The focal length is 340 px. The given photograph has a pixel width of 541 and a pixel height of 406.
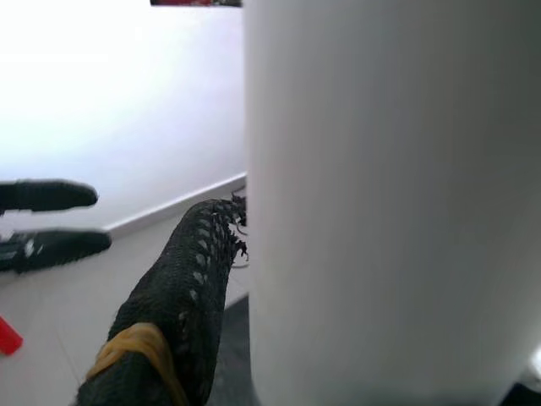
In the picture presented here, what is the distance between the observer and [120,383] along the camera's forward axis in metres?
0.161
